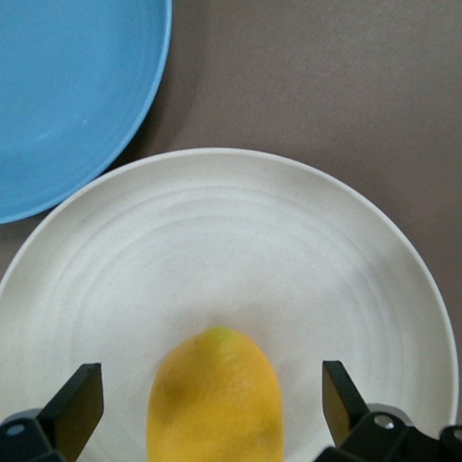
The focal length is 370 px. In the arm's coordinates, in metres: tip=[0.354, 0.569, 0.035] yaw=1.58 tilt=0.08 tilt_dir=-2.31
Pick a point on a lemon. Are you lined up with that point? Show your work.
Lemon: at (217, 396)
Going straight down, the gripper lands at: (212, 368)
Gap right in the image ≈ 0.003 m
Gap up in the image ≈ -0.004 m
Image right, in the arm's axes = (cos(yaw), sin(yaw)) = (cos(1.58), sin(1.58)) = (-0.009, 1.000)
Image up, in the arm's axes = (-sin(yaw), cos(yaw)) = (-1.000, -0.009)
Move = gap right * image right + gap up * image up = 0.003 * (-0.009, 1.000) + (-0.004) * (-1.000, -0.009) = (0.004, 0.003) m
Goal = tip + move = (0.354, 0.569) + (0.004, 0.003) = (0.358, 0.572) m
Distance to move = sqrt(0.004^2 + 0.003^2) = 0.005 m
Lined up (within 0.02 m)? 0.005 < 0.02, so yes
